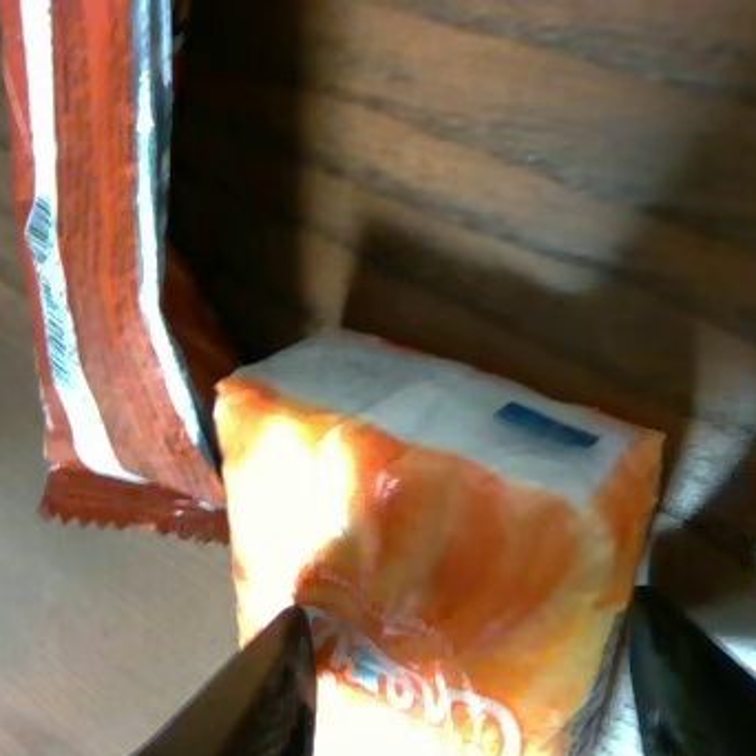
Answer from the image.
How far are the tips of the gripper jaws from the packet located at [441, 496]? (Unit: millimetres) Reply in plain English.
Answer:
My estimate: 30 mm.
